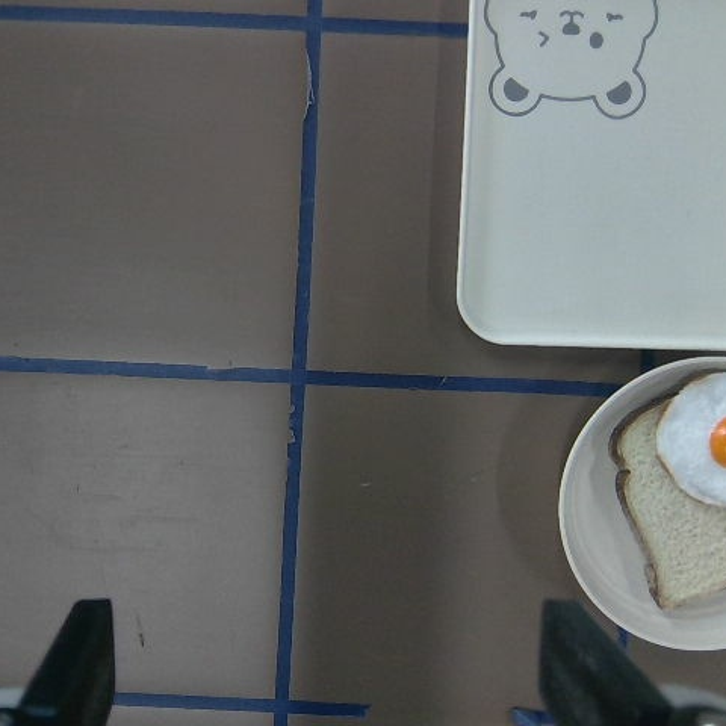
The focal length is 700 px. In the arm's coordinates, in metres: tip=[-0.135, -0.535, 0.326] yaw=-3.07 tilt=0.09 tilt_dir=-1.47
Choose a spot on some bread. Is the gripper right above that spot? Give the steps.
Bread: at (691, 540)
Where the gripper would land: (290, 436)
Error right in the image ≈ 0.270 m
Error up in the image ≈ -0.074 m
Image right, in the arm's axes = (cos(yaw), sin(yaw)) = (cos(-3.07), sin(-3.07)) = (-0.997, -0.072)
Image up, in the arm's axes = (-sin(yaw), cos(yaw)) = (0.072, -0.997)
Move = error right · image right + error up · image up = 0.270 · (-0.997, -0.072) + (-0.074) · (0.072, -0.997) = (-0.275, 0.054) m
Goal = tip + move = (-0.135, -0.535) + (-0.275, 0.054) = (-0.410, -0.481) m
Length of the move = √((-0.275)² + 0.054²) = 0.280 m
Lined up (within 0.02 m)? 0.280 ≥ 0.02, so no
